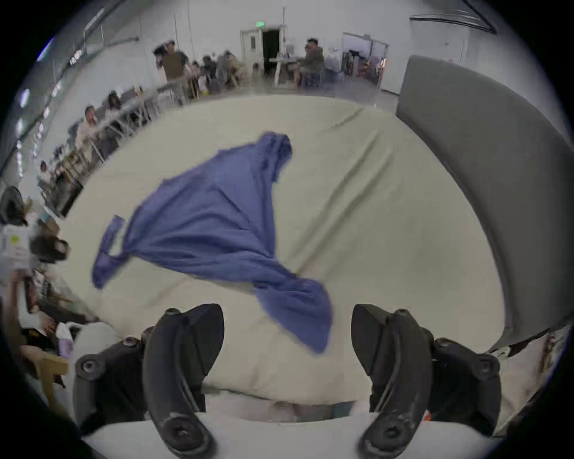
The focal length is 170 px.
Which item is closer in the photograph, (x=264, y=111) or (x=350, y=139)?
(x=350, y=139)

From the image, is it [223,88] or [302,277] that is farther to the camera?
[223,88]

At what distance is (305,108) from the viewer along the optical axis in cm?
75.4

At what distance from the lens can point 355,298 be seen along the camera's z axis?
25.9 cm

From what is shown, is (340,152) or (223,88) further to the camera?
(223,88)

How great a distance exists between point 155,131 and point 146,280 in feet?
3.353

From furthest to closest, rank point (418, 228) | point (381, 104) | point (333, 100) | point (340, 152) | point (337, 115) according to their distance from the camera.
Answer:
point (381, 104) > point (333, 100) > point (337, 115) > point (340, 152) > point (418, 228)

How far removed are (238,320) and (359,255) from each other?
24.4 cm

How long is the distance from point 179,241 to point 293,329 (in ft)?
0.933

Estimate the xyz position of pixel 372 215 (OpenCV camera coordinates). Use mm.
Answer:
(193, -31, 353)

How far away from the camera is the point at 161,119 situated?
2.991 ft

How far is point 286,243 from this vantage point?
12.53 inches

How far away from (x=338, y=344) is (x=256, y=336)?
129 mm

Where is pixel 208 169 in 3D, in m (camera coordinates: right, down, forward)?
(-0.230, -0.176, 0.444)

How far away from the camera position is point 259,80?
4035 mm

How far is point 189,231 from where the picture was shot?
0.328 metres

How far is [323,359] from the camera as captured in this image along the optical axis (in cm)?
20.5

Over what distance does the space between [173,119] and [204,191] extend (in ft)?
3.157

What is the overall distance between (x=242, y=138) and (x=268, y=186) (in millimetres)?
304

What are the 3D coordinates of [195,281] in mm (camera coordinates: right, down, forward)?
(-168, 95, 275)

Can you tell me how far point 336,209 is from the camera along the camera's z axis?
36.0cm

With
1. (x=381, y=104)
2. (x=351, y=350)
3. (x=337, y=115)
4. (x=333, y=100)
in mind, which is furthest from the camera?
(x=381, y=104)

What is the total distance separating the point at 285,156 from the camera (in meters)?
0.473
